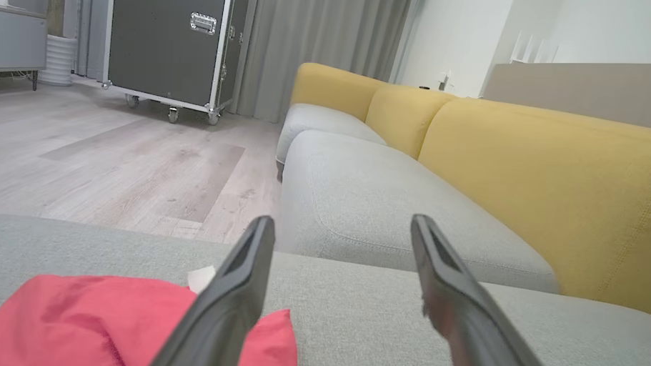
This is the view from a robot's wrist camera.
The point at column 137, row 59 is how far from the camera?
~2.31 meters
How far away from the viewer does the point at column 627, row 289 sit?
~0.67 meters
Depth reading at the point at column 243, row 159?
~2.06 meters
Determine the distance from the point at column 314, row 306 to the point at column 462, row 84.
~2.03 meters
